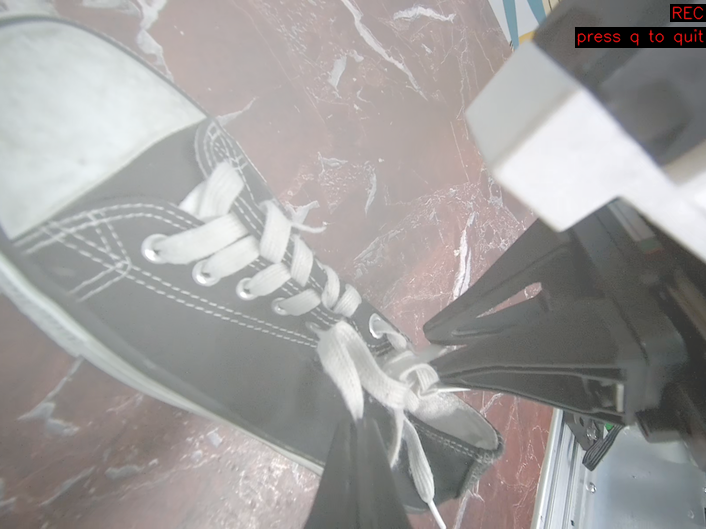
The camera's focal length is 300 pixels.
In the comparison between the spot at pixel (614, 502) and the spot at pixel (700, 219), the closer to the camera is the spot at pixel (700, 219).
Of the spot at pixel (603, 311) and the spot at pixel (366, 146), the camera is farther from the spot at pixel (366, 146).
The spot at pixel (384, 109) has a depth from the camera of 24 cm.
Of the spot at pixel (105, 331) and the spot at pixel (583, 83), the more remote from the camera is the spot at pixel (105, 331).
